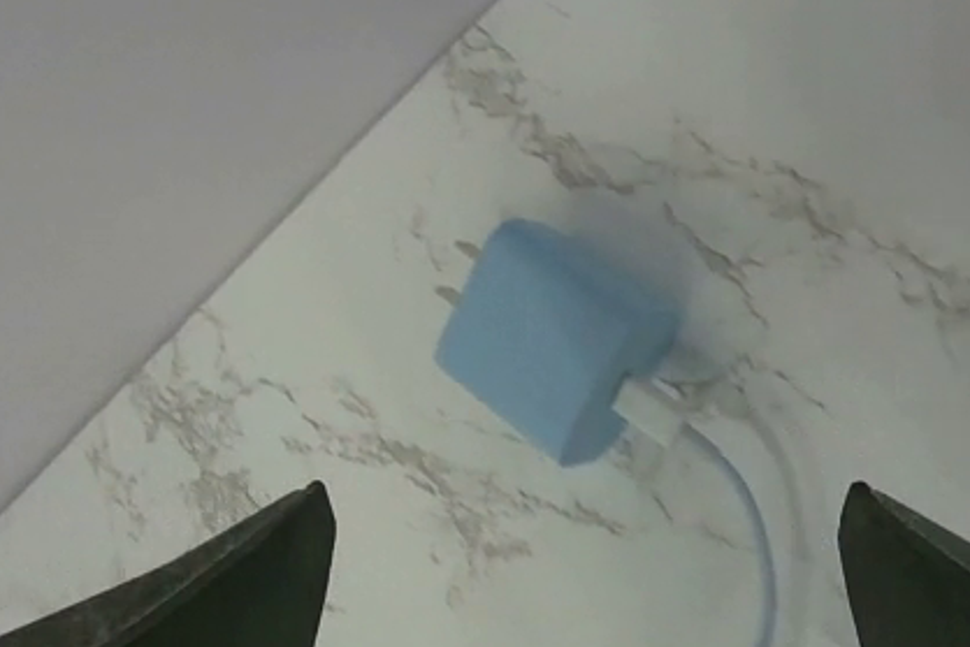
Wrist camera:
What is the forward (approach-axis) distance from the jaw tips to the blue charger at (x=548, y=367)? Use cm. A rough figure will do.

5

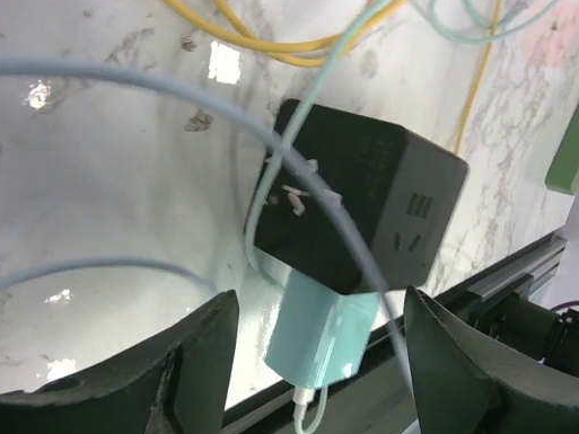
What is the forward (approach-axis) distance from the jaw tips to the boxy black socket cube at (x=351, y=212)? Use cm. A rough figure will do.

2

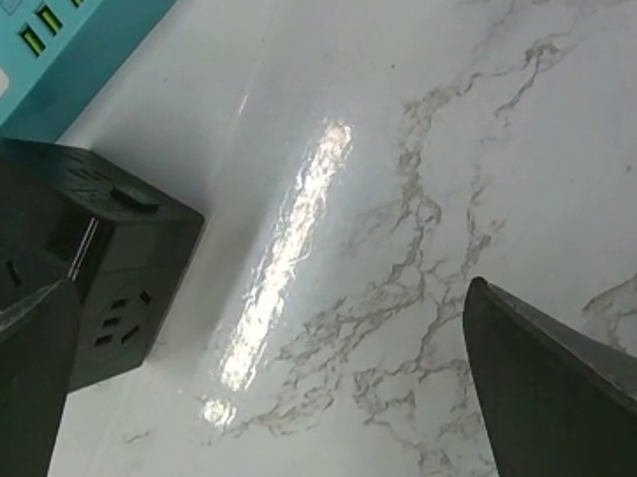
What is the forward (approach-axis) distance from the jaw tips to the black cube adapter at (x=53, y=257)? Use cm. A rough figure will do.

3

